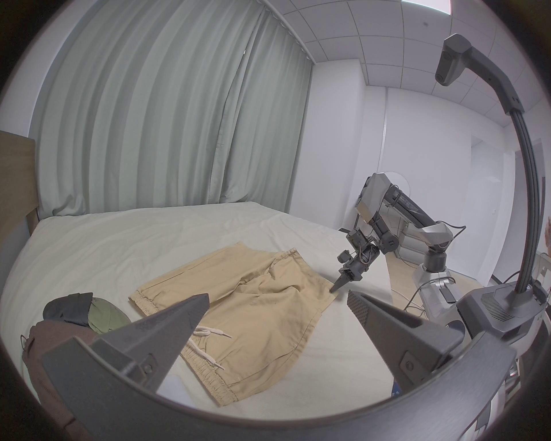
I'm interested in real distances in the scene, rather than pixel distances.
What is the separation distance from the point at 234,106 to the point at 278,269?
1415 millimetres

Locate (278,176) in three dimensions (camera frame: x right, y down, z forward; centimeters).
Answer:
(4.4, -63.7, 208.7)

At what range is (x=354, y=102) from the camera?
1696 mm

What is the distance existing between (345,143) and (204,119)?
1872mm

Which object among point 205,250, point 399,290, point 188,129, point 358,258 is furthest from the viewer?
point 399,290

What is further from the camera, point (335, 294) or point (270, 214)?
point (270, 214)

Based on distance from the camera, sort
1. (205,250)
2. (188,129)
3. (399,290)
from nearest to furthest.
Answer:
(205,250) → (188,129) → (399,290)

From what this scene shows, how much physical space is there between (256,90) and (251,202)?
4.170ft

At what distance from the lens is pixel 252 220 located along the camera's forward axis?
41.40 inches

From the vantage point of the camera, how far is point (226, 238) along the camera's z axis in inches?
27.52

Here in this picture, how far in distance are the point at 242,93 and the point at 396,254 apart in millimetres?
3028

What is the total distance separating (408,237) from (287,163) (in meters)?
2.188

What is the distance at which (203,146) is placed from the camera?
1123mm

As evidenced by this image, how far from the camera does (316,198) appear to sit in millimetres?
2256

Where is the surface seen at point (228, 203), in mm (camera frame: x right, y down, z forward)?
(-478, -172, 1470)

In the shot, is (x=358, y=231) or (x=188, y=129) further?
(x=188, y=129)

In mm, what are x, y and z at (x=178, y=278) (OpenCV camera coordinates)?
(-278, 166, 365)

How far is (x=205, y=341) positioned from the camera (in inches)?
8.42

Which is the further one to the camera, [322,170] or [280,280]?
[322,170]

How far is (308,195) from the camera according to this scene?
230.0cm

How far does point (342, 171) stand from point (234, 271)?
6.970ft

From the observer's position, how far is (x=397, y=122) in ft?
6.028

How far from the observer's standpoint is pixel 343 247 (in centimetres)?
82.7
